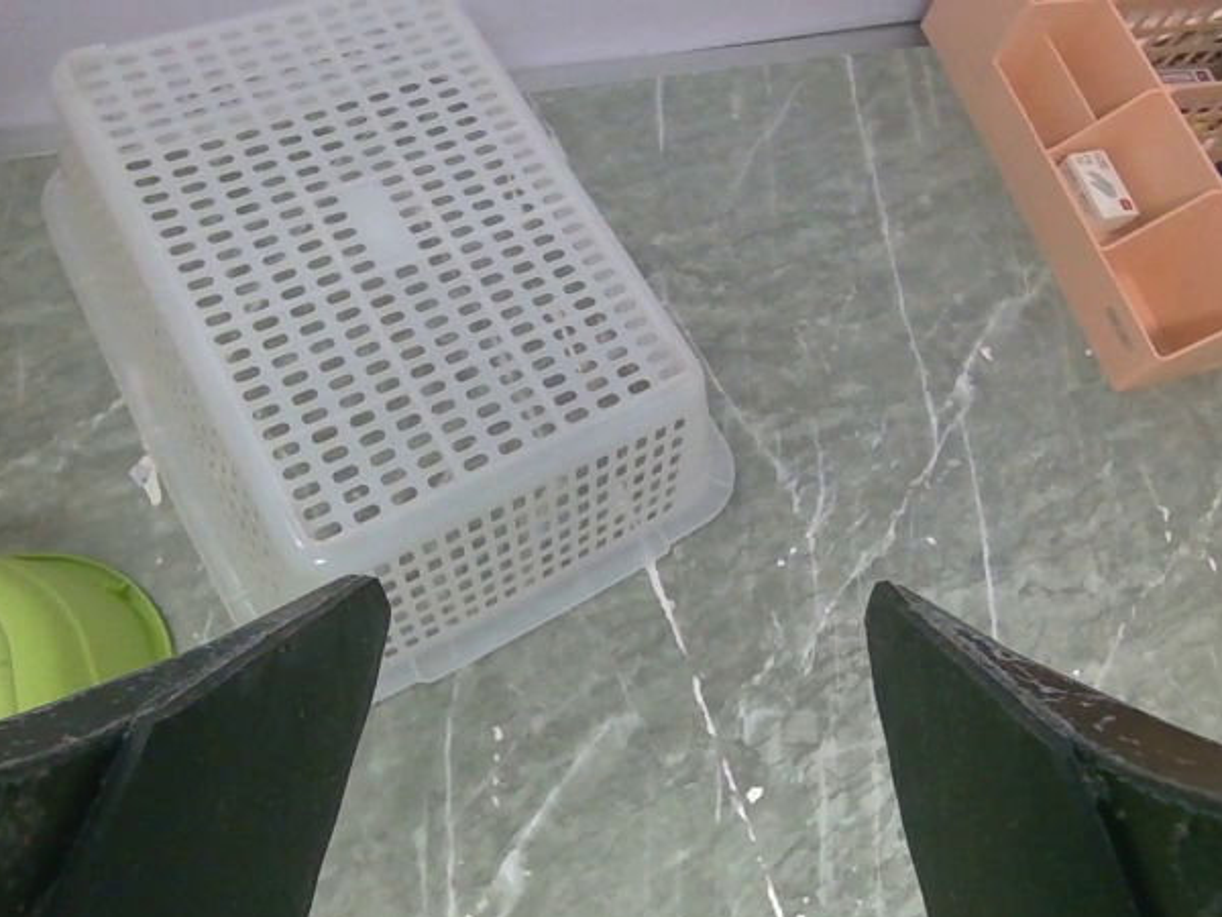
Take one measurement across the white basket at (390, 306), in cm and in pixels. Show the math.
True size ≈ 25.1 cm
Opposite edges: (137, 424), (589, 198)
Size in the image = √((589 - 137)² + (424 - 198)²) = 505 px
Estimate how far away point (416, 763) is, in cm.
40.8
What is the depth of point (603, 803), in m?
0.417
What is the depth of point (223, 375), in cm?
35.3
